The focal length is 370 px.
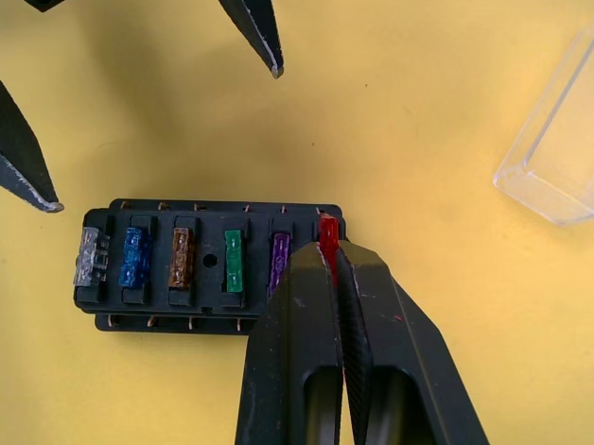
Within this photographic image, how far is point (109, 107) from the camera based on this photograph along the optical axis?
16.3cm

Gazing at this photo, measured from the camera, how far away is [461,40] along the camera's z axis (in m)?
0.174

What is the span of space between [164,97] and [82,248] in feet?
0.253

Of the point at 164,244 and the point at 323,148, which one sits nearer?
the point at 164,244

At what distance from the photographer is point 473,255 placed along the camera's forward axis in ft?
0.506

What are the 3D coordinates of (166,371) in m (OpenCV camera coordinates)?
(-0.050, 0.058, 0.143)

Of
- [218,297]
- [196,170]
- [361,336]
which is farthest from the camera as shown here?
[196,170]

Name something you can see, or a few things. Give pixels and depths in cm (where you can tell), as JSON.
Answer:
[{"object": "grey fuse", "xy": [90, 258], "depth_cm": 12.3}, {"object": "blue fuse", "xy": [135, 258], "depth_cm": 12.4}, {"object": "purple fuse", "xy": [279, 264]}, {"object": "green fuse", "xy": [235, 262], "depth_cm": 12.5}, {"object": "orange fuse", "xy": [183, 258], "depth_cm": 12.5}]

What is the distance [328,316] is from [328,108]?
12.1 centimetres

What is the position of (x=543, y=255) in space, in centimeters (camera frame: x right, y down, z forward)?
(10.2, 1.4, 15.4)

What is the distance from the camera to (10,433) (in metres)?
0.137

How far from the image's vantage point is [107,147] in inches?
6.30

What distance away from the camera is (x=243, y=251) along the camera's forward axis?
0.128 m

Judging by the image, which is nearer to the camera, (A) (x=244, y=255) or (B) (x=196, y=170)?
(A) (x=244, y=255)

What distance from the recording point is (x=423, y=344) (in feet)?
0.209

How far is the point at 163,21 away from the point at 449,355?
18.1cm

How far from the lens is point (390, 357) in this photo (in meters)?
0.060

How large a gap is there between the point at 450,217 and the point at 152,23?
16.0cm
